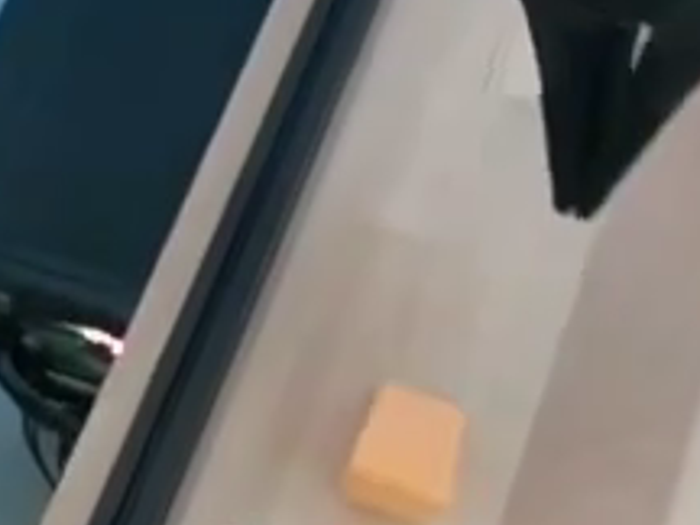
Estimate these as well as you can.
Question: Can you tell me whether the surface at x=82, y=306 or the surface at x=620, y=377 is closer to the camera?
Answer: The surface at x=620, y=377

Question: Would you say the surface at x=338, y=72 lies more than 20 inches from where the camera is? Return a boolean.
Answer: False

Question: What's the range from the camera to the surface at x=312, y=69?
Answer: 15.4 inches

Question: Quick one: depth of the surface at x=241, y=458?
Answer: 13.5 inches

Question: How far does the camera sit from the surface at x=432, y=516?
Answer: 13.3 inches

